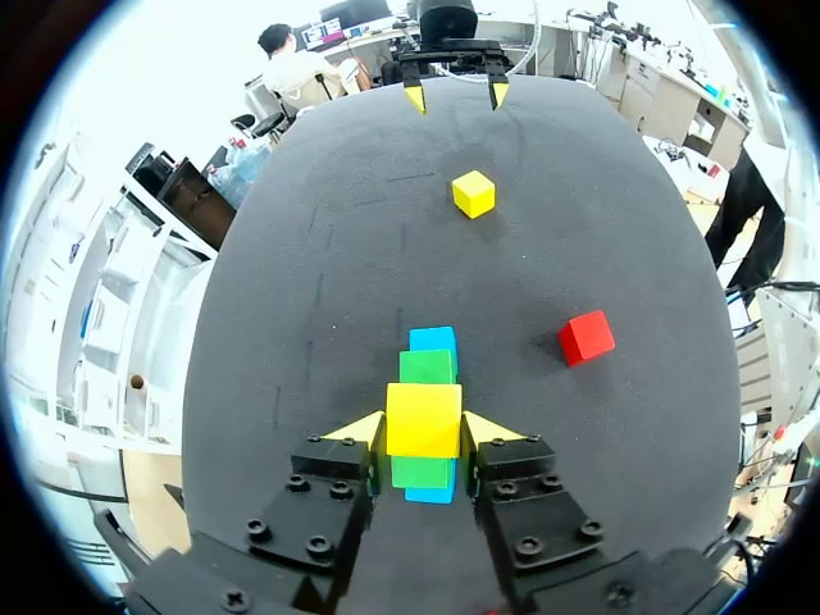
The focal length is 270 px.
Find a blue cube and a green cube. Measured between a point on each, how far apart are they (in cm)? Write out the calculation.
Blue cube: pixel (437, 338), depth ≈ 18.2 cm
Green cube: pixel (419, 365), depth ≈ 14.9 cm
Gap in the image plane ≈ 1.7 cm
Depth gap = 18.2 − 14.9 = 3.3 cm
Straight-line distance = √(gap in the image plane² + depth gap²) = √(1.7² + 3.3²) = 3.7 cm
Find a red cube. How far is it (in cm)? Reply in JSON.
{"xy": [584, 338], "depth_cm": 16.4}
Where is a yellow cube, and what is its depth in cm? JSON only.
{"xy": [423, 410], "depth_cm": 10.6}
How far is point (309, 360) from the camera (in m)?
0.229
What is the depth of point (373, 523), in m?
0.166
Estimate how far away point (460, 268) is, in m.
0.235
